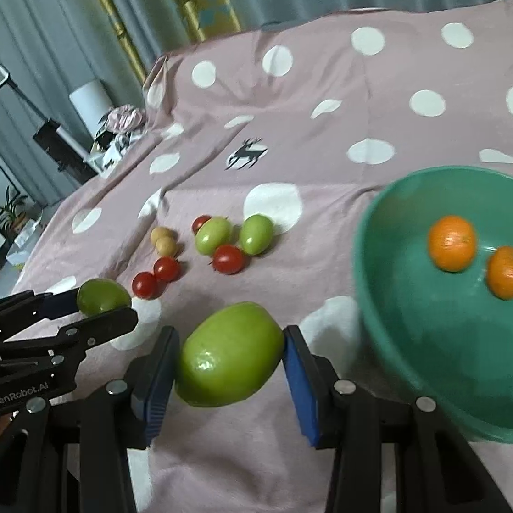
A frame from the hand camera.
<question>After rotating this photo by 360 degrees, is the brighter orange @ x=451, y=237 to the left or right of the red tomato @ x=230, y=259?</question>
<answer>right</answer>
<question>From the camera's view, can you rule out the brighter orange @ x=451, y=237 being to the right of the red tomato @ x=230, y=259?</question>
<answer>no</answer>
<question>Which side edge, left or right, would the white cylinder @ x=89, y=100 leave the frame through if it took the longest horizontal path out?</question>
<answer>right</answer>
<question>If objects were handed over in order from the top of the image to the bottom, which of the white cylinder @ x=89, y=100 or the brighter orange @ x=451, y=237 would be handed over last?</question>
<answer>the brighter orange</answer>
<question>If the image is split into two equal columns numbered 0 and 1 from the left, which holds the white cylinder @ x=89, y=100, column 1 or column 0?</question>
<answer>column 0</answer>
